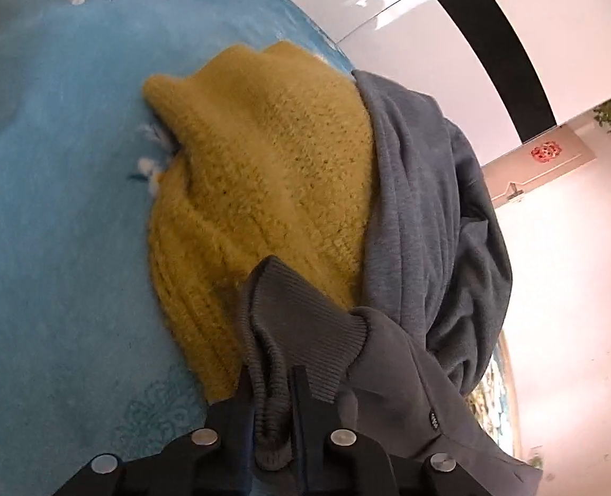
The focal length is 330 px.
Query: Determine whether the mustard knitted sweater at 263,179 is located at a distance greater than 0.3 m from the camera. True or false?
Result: false
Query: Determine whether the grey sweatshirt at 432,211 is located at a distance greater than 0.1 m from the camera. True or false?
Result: true
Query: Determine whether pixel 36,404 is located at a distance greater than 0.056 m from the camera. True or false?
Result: true
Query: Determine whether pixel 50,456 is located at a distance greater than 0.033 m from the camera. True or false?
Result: true
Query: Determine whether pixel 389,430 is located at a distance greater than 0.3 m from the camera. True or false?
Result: false
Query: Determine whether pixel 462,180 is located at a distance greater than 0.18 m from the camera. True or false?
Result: true
